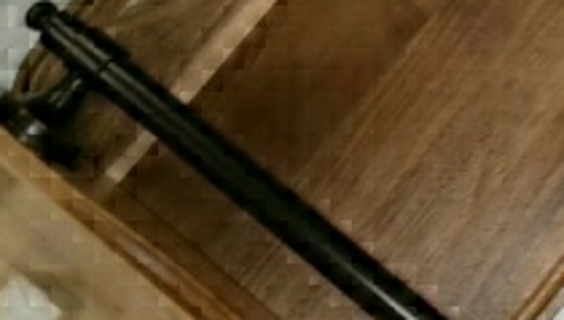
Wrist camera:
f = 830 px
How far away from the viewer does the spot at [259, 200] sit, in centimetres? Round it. 38cm
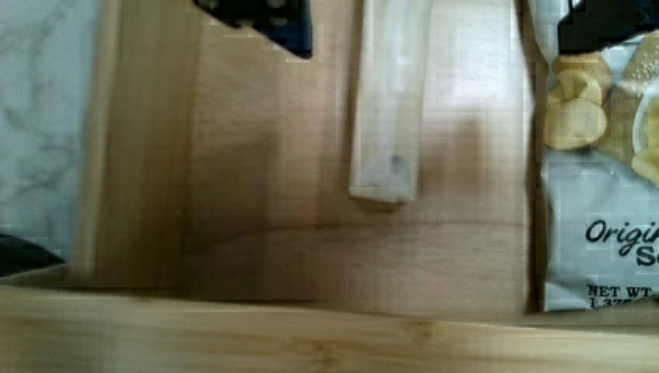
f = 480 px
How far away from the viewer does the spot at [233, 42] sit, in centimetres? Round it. 26cm
